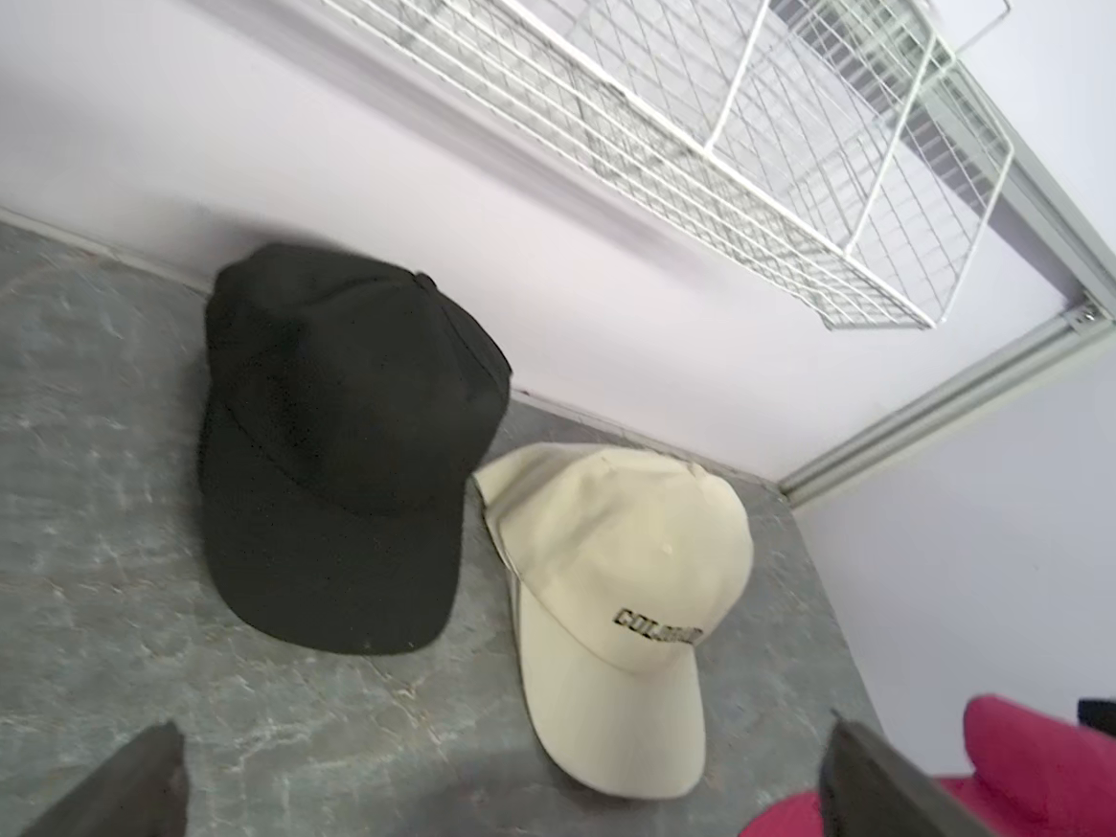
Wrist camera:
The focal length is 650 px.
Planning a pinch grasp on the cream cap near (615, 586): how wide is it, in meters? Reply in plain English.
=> In reality, the cream cap near (615, 586) is 0.173 meters wide.
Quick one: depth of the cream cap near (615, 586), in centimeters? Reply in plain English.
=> From the lens, the cream cap near (615, 586) is about 44.7 centimeters away.
